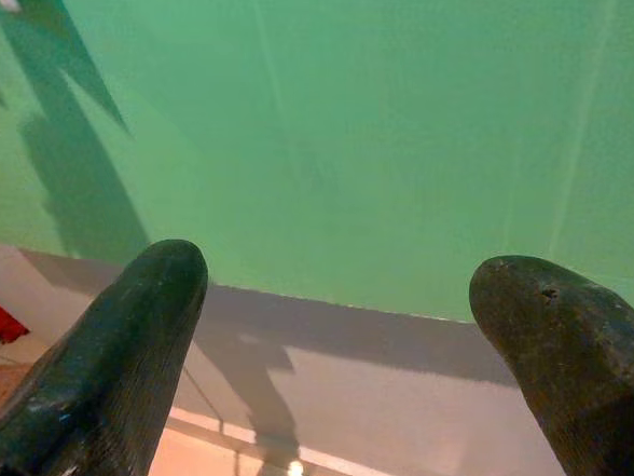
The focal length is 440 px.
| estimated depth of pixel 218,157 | 25.0 cm |
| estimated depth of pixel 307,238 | 27.0 cm |
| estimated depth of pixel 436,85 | 17.5 cm |
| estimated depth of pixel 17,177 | 35.3 cm |
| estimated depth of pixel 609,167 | 17.2 cm |
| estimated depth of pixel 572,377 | 6.9 cm |
